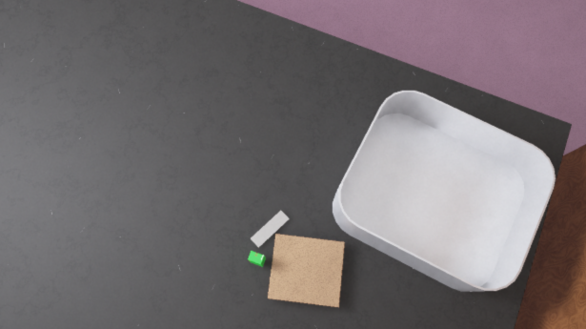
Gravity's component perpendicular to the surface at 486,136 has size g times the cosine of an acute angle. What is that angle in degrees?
90
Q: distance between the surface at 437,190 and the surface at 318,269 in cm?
26.2
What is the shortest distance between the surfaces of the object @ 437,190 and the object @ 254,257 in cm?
14.0
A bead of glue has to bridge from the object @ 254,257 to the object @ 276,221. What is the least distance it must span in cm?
1.3
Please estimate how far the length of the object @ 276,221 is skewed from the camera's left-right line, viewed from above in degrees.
44
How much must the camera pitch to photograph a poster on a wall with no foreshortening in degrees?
72
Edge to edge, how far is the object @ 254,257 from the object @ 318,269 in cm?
1.3
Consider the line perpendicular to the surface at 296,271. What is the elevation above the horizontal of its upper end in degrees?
90
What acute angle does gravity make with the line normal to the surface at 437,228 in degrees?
0
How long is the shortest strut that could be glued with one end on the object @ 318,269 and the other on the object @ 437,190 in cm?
1.9
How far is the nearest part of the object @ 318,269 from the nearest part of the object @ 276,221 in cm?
0.5
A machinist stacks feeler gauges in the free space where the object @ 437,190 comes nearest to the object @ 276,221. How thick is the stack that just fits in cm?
7.9
